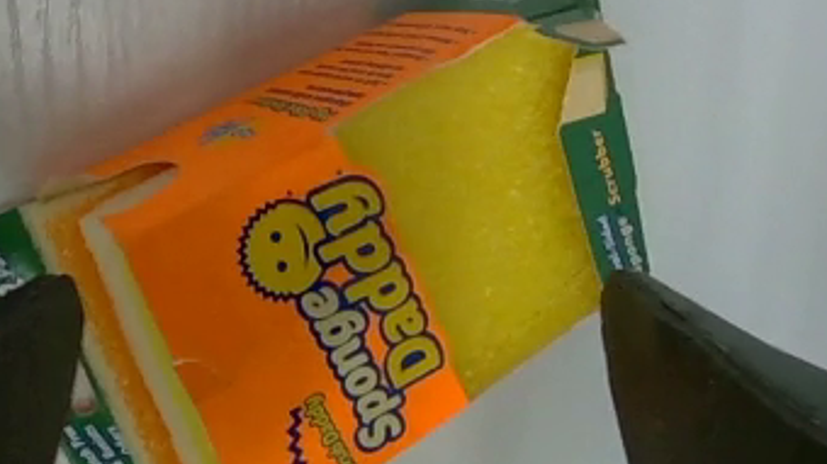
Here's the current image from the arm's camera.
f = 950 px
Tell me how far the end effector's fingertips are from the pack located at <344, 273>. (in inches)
0.9
